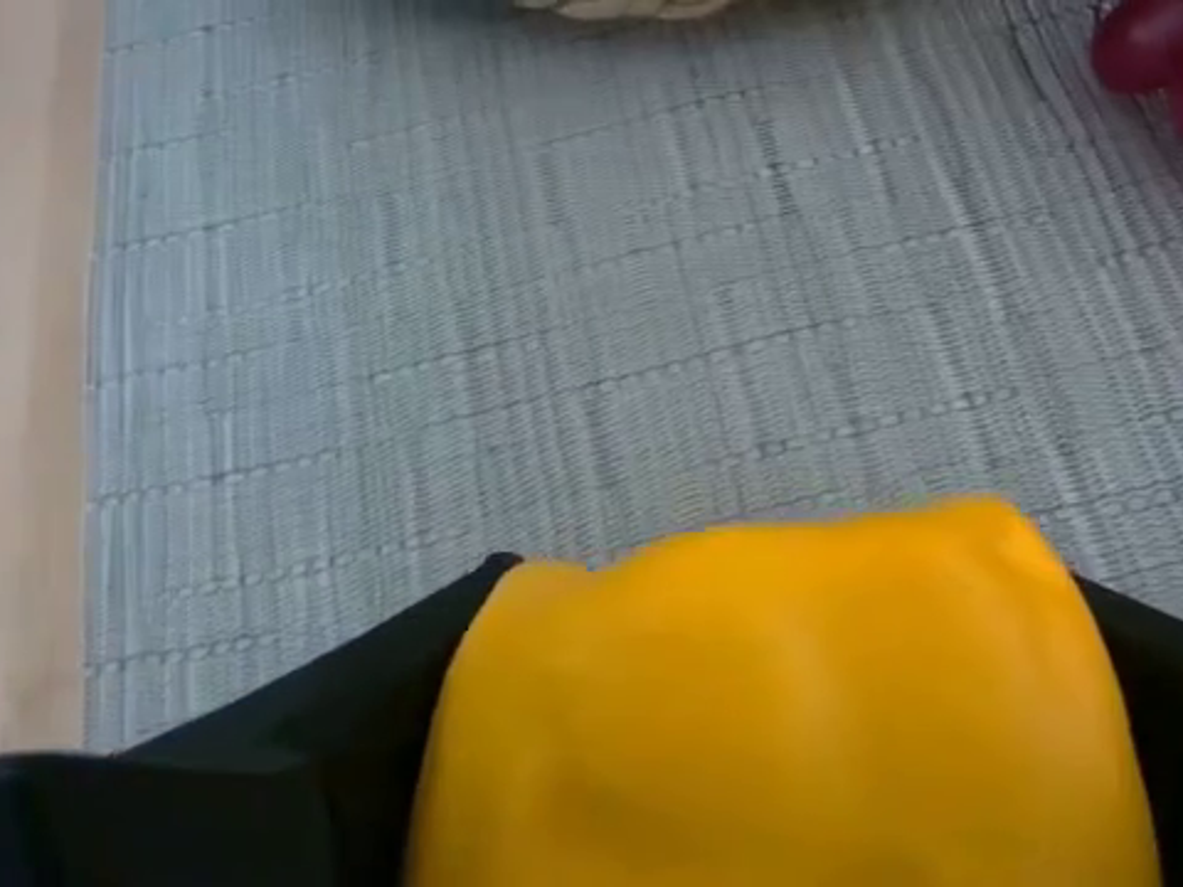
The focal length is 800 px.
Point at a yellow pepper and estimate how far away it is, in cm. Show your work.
Location: (789, 705)
Opposite edges: (442, 693), (1120, 693)
Apparent size = 1120 − 442 = 678 px
Real size ≈ 6.1 cm
Distance = focal length × real size ÷ apparent size = 800 × 6.1 ÷ 678 = 7.2 cm
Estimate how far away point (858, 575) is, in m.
0.074
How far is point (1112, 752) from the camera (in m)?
0.068
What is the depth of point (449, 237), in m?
0.154
